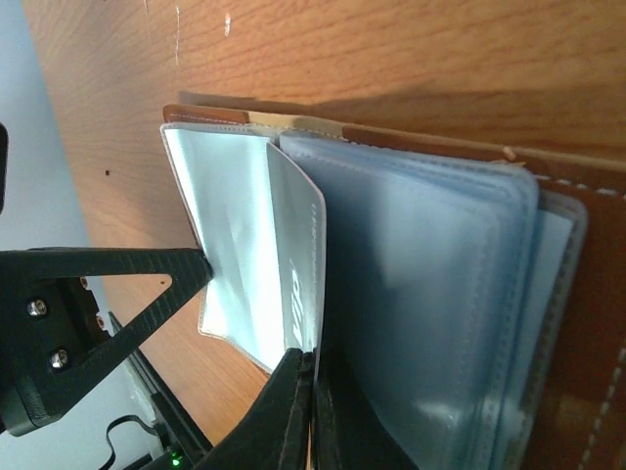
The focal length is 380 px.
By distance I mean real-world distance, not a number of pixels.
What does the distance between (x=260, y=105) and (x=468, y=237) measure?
0.241ft

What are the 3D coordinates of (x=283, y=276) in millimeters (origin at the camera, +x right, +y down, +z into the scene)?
(-10, 14, 126)

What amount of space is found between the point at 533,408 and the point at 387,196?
0.05 metres

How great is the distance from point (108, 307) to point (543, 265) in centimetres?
58.0

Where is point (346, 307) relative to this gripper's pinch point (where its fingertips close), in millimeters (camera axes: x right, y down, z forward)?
(7, -14, 2)

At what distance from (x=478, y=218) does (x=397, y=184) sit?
0.057 feet

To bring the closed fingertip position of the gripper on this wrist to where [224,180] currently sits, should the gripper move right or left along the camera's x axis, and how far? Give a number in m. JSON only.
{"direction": "left", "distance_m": 0.032}

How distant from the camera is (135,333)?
151 millimetres

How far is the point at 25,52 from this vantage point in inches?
17.44

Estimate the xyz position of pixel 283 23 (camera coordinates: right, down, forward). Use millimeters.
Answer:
(-7, -53, 96)

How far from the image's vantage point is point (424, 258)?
0.08 meters

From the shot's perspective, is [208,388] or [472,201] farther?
[208,388]

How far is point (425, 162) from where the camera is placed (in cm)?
7.2

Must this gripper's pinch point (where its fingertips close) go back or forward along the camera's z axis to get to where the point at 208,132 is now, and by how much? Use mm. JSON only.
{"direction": "forward", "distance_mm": 30}

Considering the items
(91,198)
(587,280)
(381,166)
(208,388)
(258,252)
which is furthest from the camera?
(91,198)

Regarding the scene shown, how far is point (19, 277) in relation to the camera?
0.14 m

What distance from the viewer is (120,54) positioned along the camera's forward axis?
0.644 ft

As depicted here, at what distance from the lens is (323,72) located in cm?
9.0

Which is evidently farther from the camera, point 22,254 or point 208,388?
point 208,388

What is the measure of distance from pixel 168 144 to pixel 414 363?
11.2cm

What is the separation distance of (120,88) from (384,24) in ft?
0.62

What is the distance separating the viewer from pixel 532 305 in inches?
2.53

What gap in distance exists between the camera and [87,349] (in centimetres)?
16.3

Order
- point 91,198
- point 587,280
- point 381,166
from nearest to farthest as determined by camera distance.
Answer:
point 587,280
point 381,166
point 91,198

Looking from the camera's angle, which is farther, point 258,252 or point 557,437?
point 258,252

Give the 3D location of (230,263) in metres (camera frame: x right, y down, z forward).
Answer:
(-0.032, 0.012, 0.150)

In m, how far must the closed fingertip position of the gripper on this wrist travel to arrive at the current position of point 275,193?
0.05
